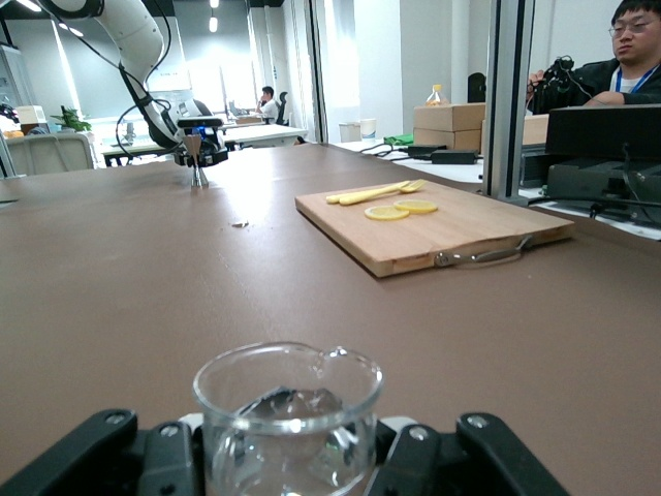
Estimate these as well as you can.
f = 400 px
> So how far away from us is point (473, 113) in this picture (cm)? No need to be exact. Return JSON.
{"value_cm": 108}
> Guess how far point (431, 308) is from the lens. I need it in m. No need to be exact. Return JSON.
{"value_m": 0.32}
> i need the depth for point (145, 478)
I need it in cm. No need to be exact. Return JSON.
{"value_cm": 9}
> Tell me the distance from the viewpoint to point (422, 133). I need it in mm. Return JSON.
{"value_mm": 1279}
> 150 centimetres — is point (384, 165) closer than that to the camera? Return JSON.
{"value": true}
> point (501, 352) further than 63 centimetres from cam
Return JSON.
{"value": false}
